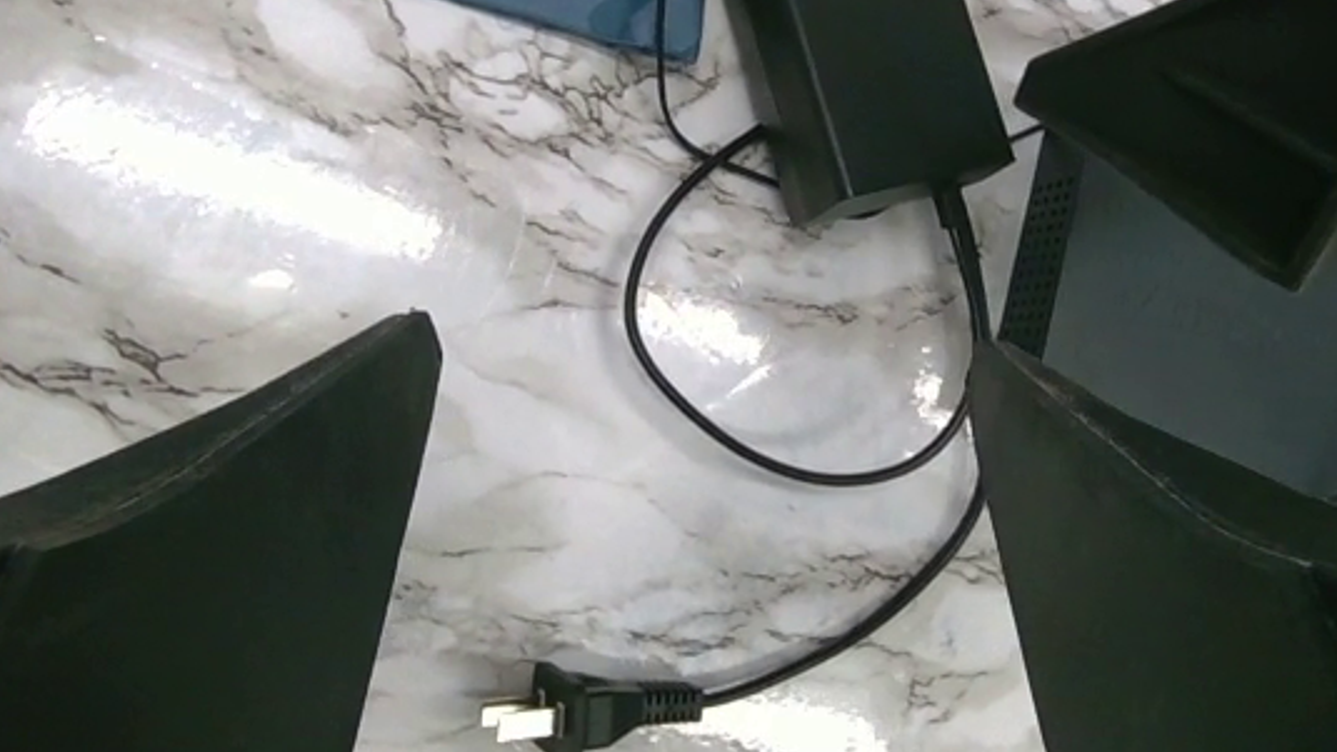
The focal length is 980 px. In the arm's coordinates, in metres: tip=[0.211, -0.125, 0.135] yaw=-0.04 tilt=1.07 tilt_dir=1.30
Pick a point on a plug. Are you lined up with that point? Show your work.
Plug: at (573, 713)
Spot straight below the gripper: (537, 383)
Error right in the image ~ 0.006 m
Error up in the image ~ -0.079 m
Image right, in the arm's axes = (cos(yaw), sin(yaw)) = (cos(-0.04), sin(-0.04)) = (0.999, -0.040)
Image up, in the arm's axes = (-sin(yaw), cos(yaw)) = (0.040, 0.999)
Move = error right * image right + error up * image up = 0.006 * (0.999, -0.040) + (-0.079) * (0.040, 0.999) = (0.003, -0.079) m
Goal = tip + move = (0.211, -0.125) + (0.003, -0.079) = (0.214, -0.204) m
Length of the move = sqrt(0.003**2 + (-0.079)**2) = 0.079 m
Lined up (within 0.02 m)? 0.079 >= 0.02, so no
